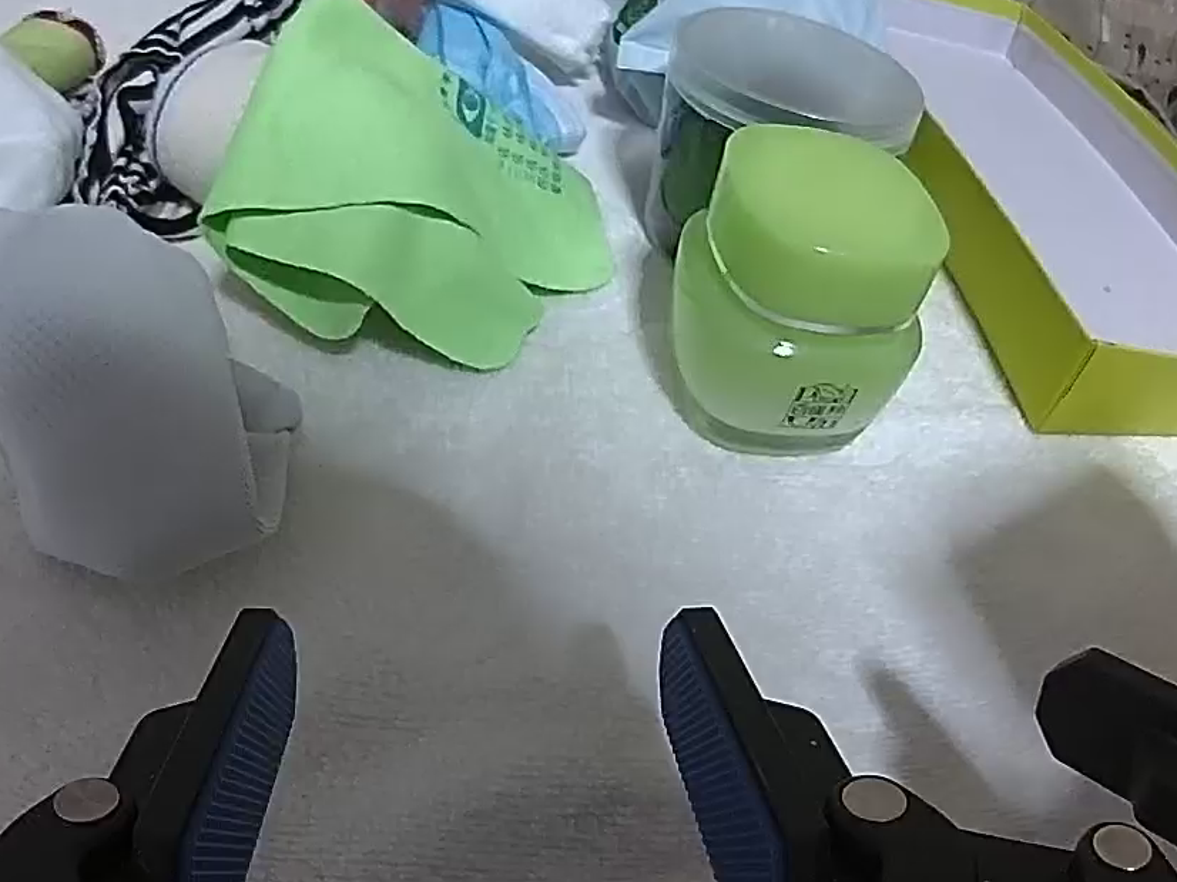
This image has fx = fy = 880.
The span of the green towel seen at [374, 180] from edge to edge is 8.4 centimeters.
